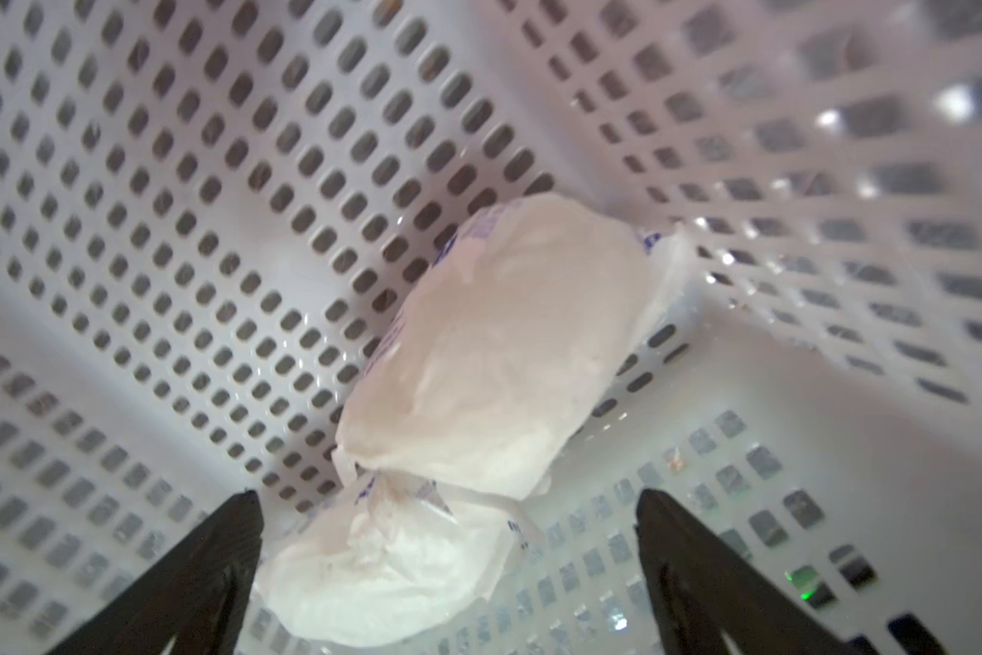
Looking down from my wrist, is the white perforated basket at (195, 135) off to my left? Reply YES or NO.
YES
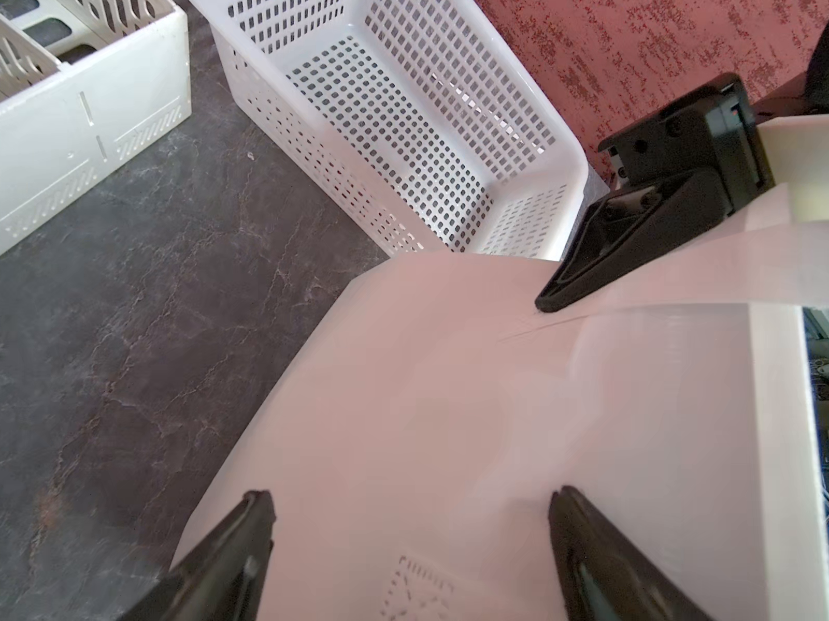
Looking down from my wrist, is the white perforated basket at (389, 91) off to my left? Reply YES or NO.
YES
